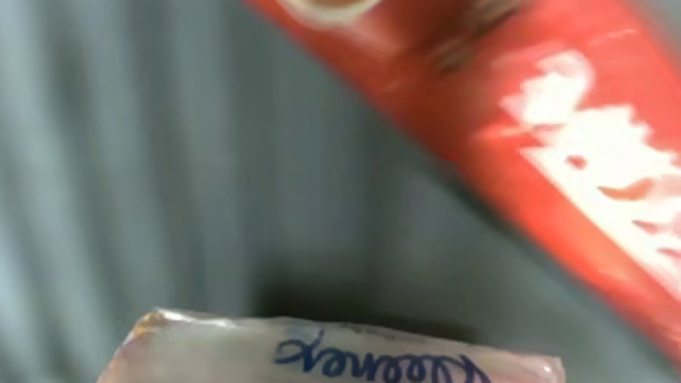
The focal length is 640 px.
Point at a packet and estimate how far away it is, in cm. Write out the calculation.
Pixel: (452, 0)
Opposite edges: (482, 195), (641, 14)
Apparent span = √((641 − 482)² + (195 − 14)²) = 241 px
Physical span ≈ 2.7 cm
Depth = focal length × physical span ÷ apparent span = 640 × 2.7 ÷ 241 = 7.2 cm
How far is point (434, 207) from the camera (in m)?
0.092
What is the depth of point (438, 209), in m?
0.092
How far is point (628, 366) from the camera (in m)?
0.106
